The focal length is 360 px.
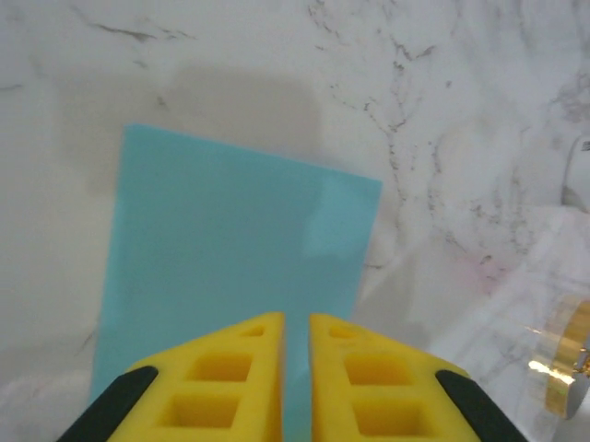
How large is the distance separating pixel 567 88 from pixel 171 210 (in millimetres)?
309

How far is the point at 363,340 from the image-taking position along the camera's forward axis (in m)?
0.074

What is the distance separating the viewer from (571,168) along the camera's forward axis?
30.4cm

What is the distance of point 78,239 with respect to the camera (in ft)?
0.291

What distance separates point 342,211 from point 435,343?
12.9cm

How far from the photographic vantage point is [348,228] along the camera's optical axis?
0.149 meters

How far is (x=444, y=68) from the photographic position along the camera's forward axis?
6.60 inches

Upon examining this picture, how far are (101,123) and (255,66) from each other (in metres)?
0.047

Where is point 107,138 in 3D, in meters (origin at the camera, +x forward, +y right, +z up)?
(0.088, -0.046, 0.020)

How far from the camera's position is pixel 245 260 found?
0.121 metres

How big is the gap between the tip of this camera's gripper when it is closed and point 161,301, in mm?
41

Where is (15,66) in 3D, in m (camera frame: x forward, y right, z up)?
(0.074, -0.058, 0.032)

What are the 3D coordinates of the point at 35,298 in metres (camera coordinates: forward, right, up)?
(0.085, -0.062, -0.019)

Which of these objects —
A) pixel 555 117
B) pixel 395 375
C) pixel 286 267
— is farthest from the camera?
pixel 555 117

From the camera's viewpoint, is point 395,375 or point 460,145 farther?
point 460,145

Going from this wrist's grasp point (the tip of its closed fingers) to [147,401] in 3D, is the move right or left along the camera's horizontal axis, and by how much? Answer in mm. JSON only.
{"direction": "left", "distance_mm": 23}

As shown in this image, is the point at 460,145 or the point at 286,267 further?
the point at 460,145

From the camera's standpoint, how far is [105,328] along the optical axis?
9.7 centimetres

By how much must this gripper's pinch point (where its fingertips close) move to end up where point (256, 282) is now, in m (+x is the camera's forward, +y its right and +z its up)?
(0.030, -0.014, 0.008)

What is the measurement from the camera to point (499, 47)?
0.195 m

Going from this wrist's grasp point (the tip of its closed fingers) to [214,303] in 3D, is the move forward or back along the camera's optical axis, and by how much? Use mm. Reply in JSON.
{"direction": "forward", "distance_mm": 21}

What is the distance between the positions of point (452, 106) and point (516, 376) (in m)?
0.299

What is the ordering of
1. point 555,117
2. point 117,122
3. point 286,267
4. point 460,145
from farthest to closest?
1. point 555,117
2. point 460,145
3. point 286,267
4. point 117,122

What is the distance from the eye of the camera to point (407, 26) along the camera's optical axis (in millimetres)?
145

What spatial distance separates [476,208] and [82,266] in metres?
0.207
